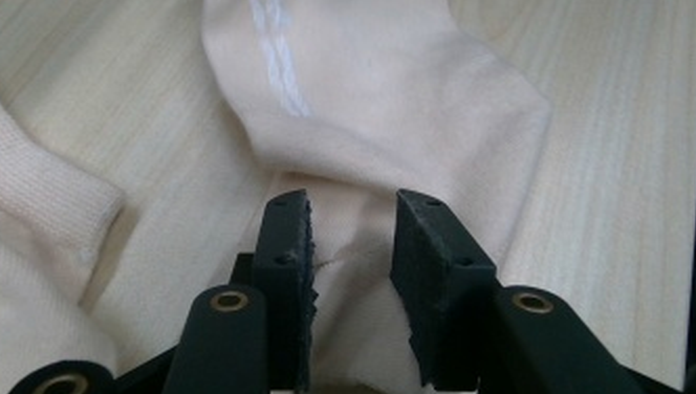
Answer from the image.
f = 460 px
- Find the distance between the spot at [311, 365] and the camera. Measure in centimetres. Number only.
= 9.1
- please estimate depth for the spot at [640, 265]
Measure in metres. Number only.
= 0.126
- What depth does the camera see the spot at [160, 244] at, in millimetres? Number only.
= 112
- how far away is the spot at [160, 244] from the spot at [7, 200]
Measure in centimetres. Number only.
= 4.2
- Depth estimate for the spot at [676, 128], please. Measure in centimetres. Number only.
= 14.6
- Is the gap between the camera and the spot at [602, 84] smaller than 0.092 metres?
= no
